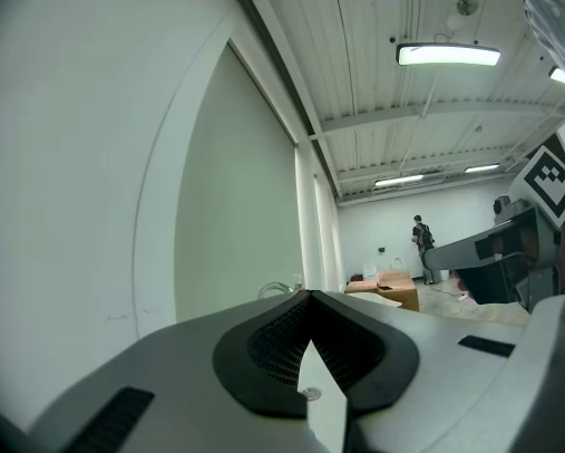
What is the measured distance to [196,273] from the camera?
60.3 centimetres

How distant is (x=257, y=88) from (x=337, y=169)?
244.0 centimetres

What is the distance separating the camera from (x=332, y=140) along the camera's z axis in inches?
93.07

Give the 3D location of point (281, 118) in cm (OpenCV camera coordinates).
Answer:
(-4.3, -116.4, 161.5)

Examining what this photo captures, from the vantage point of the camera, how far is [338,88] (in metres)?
1.470

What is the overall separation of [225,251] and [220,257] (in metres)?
0.046

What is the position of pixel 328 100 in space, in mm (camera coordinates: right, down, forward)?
(518, -1533, 1663)

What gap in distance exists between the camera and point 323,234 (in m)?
2.692

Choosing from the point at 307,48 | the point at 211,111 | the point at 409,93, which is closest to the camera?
the point at 211,111

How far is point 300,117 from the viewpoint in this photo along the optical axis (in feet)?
5.725

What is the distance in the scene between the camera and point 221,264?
2.384 ft

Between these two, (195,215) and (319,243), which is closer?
(195,215)

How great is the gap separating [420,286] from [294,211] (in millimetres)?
3642

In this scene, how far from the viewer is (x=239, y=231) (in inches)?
34.45

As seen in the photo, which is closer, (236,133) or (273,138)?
(236,133)

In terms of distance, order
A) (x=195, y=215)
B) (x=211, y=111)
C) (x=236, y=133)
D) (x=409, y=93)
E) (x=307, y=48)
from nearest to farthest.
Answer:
(x=195, y=215) < (x=211, y=111) < (x=236, y=133) < (x=307, y=48) < (x=409, y=93)

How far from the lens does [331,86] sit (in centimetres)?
145.1

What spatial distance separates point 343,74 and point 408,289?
285.5cm

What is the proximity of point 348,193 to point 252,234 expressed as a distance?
351.1cm

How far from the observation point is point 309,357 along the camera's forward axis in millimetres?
647

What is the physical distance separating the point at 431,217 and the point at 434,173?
3.704ft

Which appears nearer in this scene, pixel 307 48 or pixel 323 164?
pixel 307 48

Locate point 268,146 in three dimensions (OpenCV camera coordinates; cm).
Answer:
(-13.7, -67.0, 133.2)
